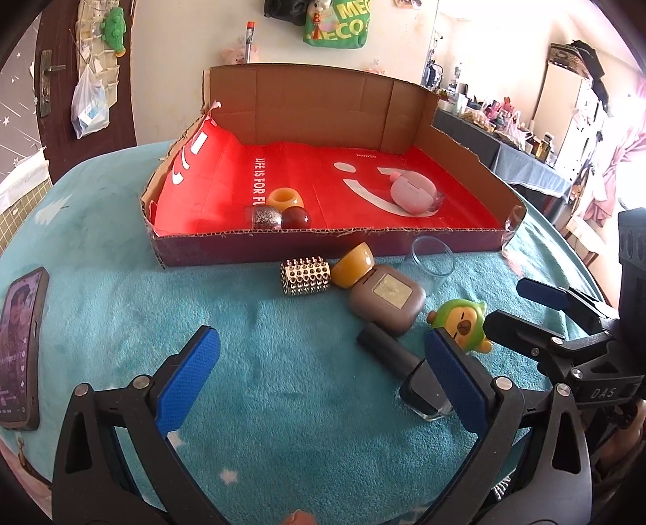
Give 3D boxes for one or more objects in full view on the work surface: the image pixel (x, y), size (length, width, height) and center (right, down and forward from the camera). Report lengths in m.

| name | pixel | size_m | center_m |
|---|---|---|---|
| gold studded cylinder | [310, 275] | [0.032, 0.018, 0.022] | [-0.012, 0.012, 0.170] |

